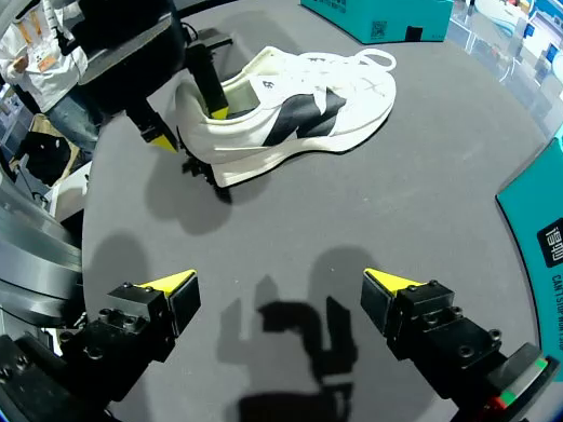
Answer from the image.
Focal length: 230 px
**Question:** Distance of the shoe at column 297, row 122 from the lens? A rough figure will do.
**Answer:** 0.23 metres

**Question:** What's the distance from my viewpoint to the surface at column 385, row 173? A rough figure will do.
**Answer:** 0.26 metres

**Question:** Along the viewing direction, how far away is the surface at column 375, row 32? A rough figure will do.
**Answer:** 0.35 metres

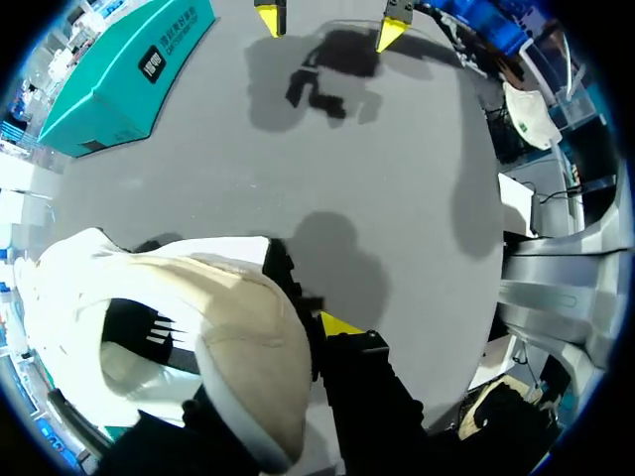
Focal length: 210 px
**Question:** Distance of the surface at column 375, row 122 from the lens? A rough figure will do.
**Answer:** 0.25 metres

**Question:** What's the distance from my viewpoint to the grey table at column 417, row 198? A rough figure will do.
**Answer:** 0.25 metres

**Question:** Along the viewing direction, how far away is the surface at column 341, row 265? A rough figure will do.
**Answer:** 0.24 metres

